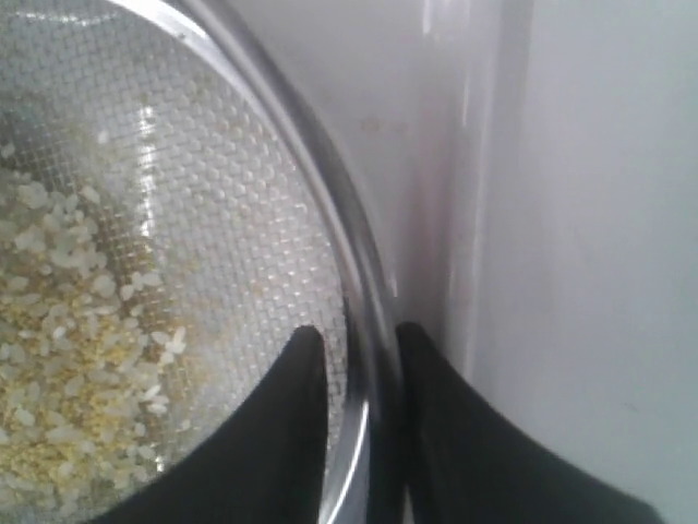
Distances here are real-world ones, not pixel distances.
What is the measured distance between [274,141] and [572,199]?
70 millimetres

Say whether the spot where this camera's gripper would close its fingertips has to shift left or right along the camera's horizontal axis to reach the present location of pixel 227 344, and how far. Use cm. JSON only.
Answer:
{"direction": "left", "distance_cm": 2.8}

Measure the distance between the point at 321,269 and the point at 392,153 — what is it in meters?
0.032

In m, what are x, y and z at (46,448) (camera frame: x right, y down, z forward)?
(-0.074, 0.051, 0.133)

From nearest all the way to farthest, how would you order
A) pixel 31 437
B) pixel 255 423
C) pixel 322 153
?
pixel 255 423, pixel 322 153, pixel 31 437

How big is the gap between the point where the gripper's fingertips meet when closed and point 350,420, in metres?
0.012

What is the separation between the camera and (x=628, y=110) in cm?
12.1

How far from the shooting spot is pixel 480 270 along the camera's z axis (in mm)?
131

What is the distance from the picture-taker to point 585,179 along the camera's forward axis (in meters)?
0.125

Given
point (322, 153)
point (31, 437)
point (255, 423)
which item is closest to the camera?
point (255, 423)

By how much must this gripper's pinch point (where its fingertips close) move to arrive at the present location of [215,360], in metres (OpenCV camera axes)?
(-0.032, -0.003, 0.011)

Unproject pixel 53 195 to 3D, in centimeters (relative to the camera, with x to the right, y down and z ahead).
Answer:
(-6.9, -1.0, 12.7)

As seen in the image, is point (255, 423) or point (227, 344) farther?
point (227, 344)

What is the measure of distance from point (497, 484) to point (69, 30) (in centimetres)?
12.5

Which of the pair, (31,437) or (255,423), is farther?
(31,437)

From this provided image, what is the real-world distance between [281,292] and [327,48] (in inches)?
2.34

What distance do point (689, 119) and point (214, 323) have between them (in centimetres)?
11.7

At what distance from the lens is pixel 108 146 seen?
0.125 metres

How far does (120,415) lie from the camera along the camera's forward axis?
0.133m

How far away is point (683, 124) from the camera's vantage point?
4.71 inches

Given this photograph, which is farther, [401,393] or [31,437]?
[31,437]

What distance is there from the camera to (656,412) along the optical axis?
127 mm

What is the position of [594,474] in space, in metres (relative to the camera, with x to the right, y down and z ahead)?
(0.060, 0.057, 0.131)

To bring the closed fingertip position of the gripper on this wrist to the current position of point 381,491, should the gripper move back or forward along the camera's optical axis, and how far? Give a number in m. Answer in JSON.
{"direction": "back", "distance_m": 0.026}

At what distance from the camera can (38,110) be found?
124 mm

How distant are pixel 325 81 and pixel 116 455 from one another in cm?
10.6

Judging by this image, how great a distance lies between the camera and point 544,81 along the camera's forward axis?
0.407 ft
